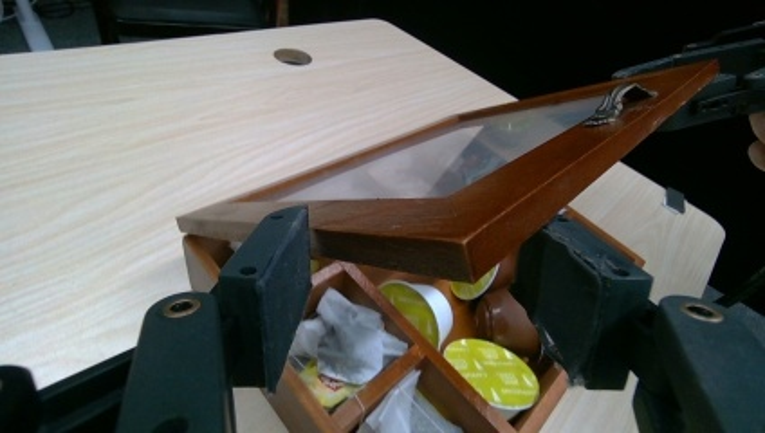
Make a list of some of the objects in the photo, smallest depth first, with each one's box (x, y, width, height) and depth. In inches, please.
1. yellow tea packet: [300, 359, 61, 52]; 7.1 in
2. white tea bag: [318, 289, 88, 95]; 7.6 in
3. white tea bag: [290, 318, 37, 41]; 8.0 in
4. brown coffee capsule: [475, 289, 66, 72]; 9.6 in

